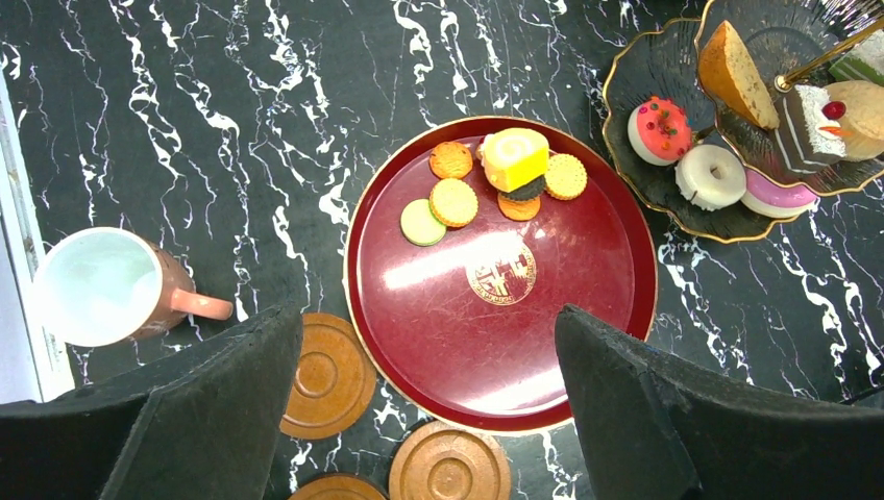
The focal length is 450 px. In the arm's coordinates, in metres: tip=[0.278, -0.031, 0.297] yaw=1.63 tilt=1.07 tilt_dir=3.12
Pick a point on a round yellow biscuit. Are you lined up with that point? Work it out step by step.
Round yellow biscuit: at (452, 195)
Where the gripper would land if lowered vertically: (387, 329)
Gap right in the picture ≈ 0.059 m
Gap up in the picture ≈ 0.126 m
Picture right, in the arm's axes = (cos(yaw), sin(yaw)) = (cos(1.63), sin(1.63)) = (-0.059, 0.998)
Picture up, in the arm's axes = (-sin(yaw), cos(yaw)) = (-0.998, -0.059)
Move = gap right × picture right + gap up × picture up = 0.059 × (-0.059, 0.998) + 0.126 × (-0.998, -0.059) = (-0.129, 0.051) m
New position = tip + move = (0.278, -0.031) + (-0.129, 0.051) = (0.149, 0.020) m
Distance to move = √((-0.129)² + 0.051²) = 0.139 m
Lined up (within 0.02 m)? 0.139 ≥ 0.02, so no
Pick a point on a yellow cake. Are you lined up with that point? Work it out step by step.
Yellow cake: at (732, 80)
Where the gripper would land if lowered vertically: (387, 329)
Gap right in the picture ≈ 0.231 m
Gap up in the picture ≈ 0.170 m
Picture right, in the arm's axes = (cos(yaw), sin(yaw)) = (cos(1.63), sin(1.63)) = (-0.059, 0.998)
Picture up, in the arm's axes = (-sin(yaw), cos(yaw)) = (-0.998, -0.059)
Move = gap right × picture right + gap up × picture up = 0.231 × (-0.059, 0.998) + 0.170 × (-0.998, -0.059) = (-0.183, 0.221) m
New position = tip + move = (0.278, -0.031) + (-0.183, 0.221) = (0.095, 0.190) m
Distance to move = √((-0.183)² + 0.221²) = 0.287 m
Lined up (within 0.02 m)? 0.287 ≥ 0.02, so no
